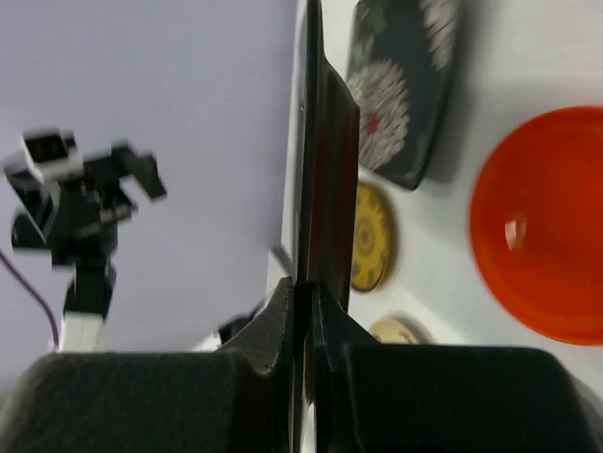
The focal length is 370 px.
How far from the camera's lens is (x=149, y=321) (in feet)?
2.912

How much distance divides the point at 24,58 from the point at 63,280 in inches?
17.55

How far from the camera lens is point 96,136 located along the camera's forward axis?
0.702 meters

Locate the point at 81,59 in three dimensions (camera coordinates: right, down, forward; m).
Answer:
(-0.399, -0.300, 0.651)

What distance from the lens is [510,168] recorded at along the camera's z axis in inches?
10.74

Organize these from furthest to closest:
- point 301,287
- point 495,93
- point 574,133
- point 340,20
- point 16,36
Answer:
point 16,36
point 340,20
point 495,93
point 574,133
point 301,287

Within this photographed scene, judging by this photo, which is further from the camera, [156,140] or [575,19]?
[156,140]

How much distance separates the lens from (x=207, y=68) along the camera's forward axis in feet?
2.338

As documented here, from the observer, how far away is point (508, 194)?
0.915ft

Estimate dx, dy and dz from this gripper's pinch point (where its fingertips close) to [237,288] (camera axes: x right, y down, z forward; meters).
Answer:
(-0.168, 0.124, 0.775)

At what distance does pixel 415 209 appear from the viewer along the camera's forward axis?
1.300ft

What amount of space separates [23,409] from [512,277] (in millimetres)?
307

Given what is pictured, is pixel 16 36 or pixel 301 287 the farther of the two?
pixel 16 36

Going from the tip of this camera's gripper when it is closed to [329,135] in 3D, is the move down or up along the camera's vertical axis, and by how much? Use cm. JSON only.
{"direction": "up", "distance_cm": 6.0}

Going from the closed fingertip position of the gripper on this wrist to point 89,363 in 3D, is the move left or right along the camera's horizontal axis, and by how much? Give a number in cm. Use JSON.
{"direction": "left", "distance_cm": 1.8}

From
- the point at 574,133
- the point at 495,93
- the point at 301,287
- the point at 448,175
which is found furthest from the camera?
the point at 448,175

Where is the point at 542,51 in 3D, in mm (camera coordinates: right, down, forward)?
(165, -124, 256)

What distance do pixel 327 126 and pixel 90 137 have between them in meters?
0.710

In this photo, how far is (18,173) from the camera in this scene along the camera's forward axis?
40.1cm

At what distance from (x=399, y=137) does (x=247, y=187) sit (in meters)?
0.486

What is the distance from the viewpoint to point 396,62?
0.398m

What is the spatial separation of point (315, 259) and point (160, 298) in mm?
827

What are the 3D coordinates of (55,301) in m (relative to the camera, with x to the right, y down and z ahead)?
(-0.559, 0.161, 0.817)

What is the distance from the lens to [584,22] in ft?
0.755

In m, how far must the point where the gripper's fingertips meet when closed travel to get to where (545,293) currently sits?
0.201

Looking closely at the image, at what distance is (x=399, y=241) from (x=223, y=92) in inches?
19.80

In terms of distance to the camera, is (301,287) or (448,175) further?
(448,175)
